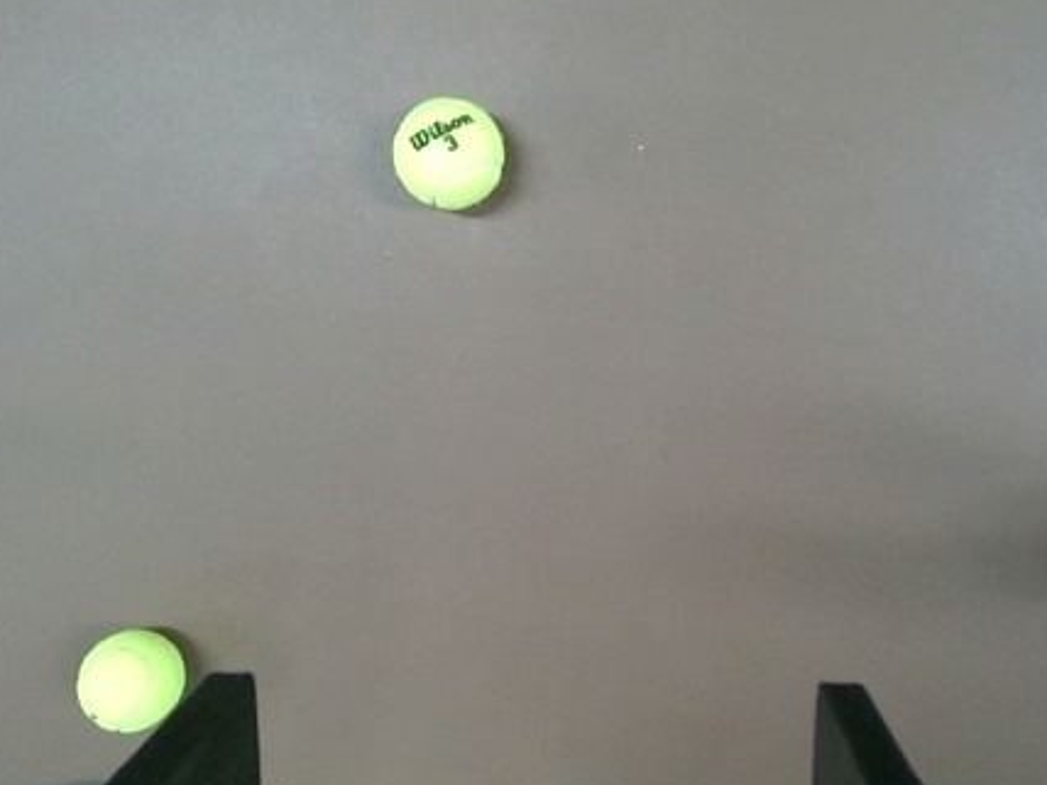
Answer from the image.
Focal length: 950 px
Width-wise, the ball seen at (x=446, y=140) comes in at 3 inches.
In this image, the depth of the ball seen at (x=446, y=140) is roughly 23 inches.
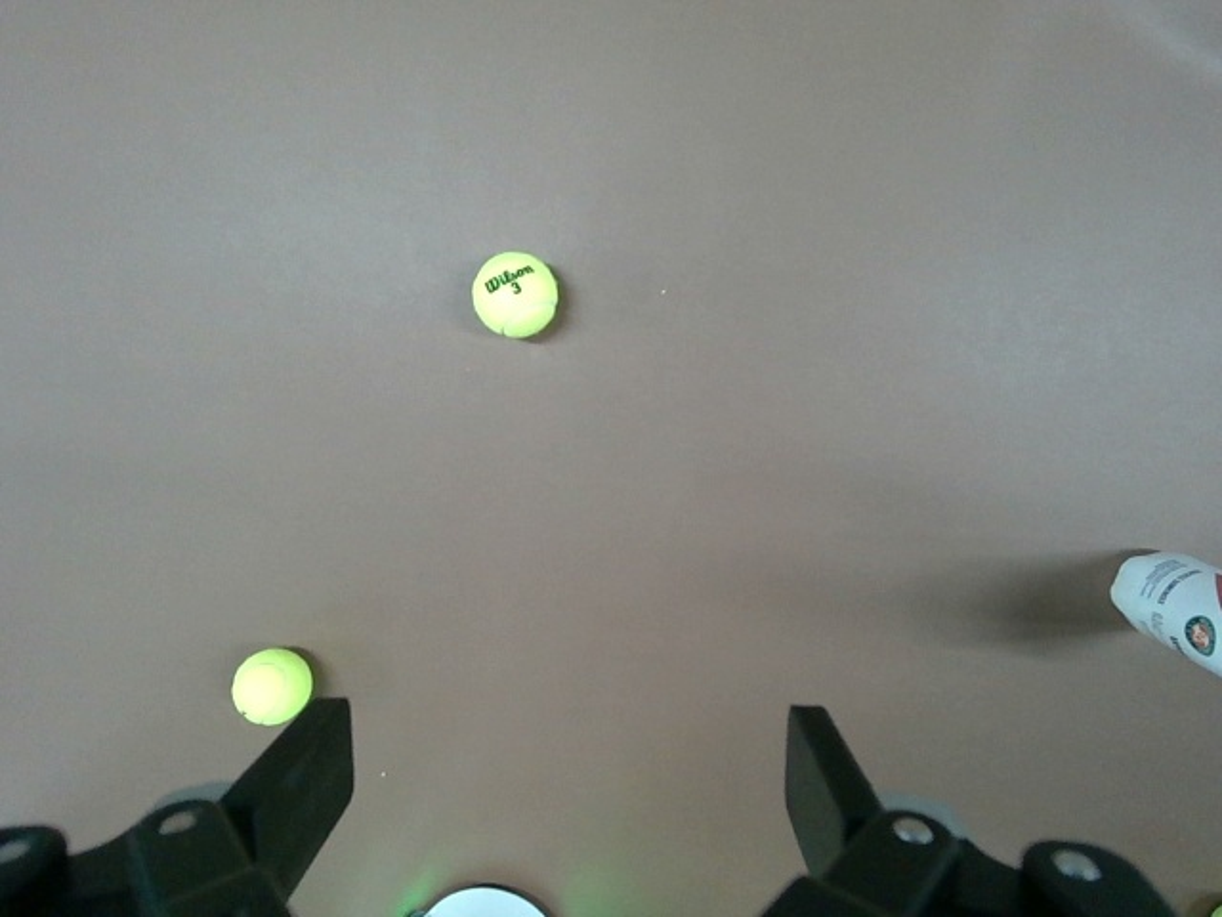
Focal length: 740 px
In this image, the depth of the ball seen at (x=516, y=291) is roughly 23 inches.
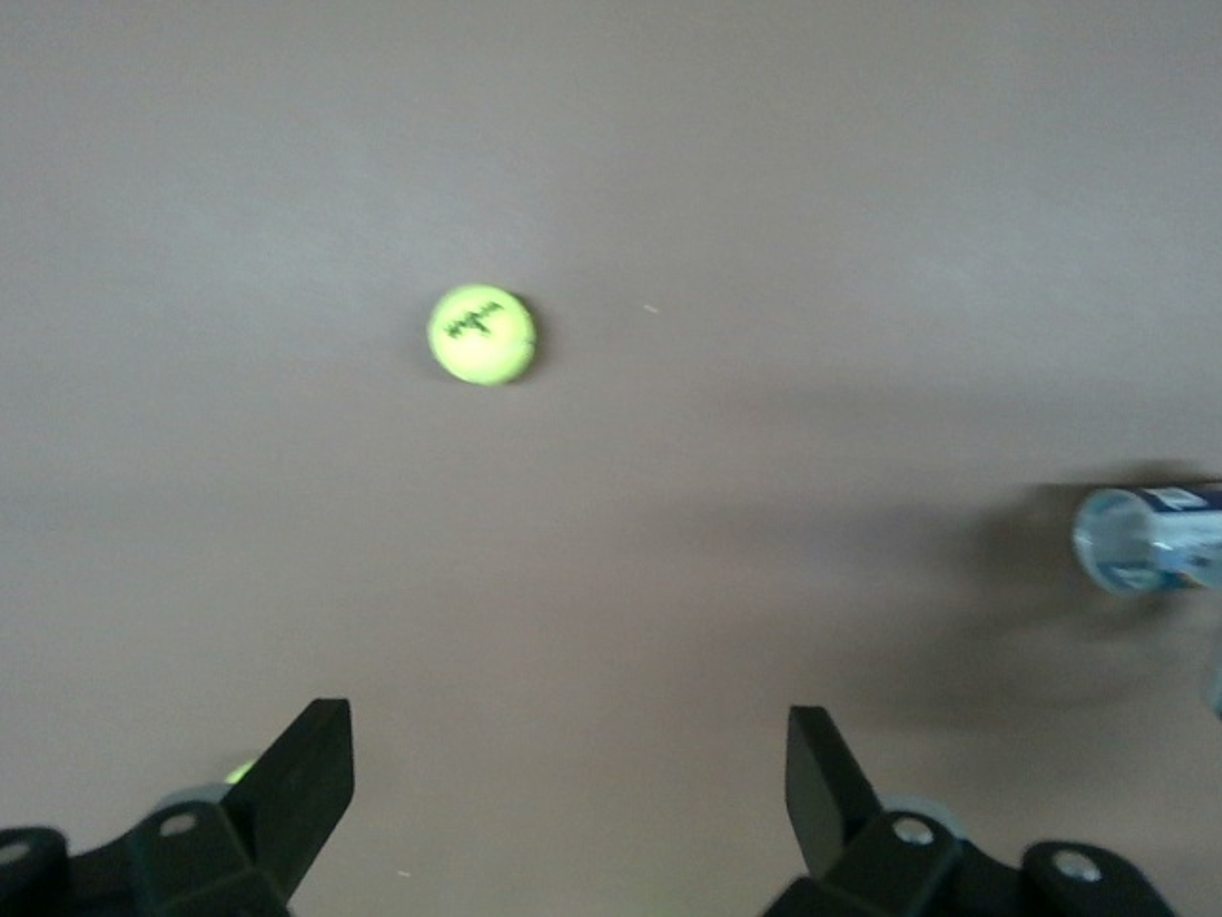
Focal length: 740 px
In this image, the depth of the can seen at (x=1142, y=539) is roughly 21 inches.
